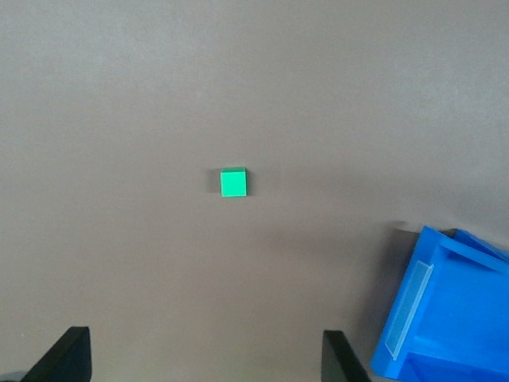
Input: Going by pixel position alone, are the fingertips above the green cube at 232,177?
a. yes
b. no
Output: b.
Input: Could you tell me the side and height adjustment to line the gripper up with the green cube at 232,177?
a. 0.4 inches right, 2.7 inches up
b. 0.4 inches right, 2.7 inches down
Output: a.
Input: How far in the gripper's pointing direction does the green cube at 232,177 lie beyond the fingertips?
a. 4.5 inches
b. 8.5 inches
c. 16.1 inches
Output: c.
